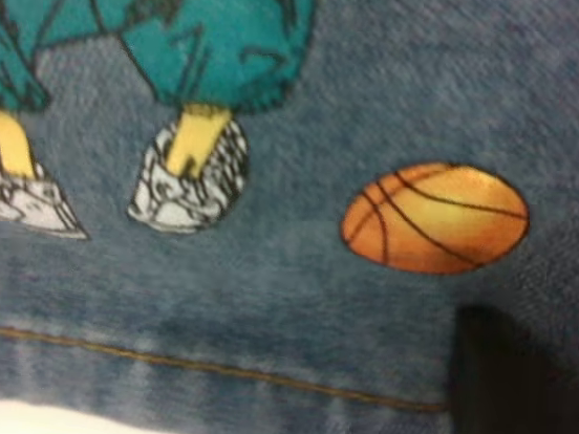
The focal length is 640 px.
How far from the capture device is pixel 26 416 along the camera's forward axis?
0.416 ft

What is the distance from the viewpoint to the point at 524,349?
10.8 centimetres

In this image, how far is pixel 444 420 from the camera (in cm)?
11.7

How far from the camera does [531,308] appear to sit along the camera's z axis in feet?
0.344

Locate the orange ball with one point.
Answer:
(436, 216)
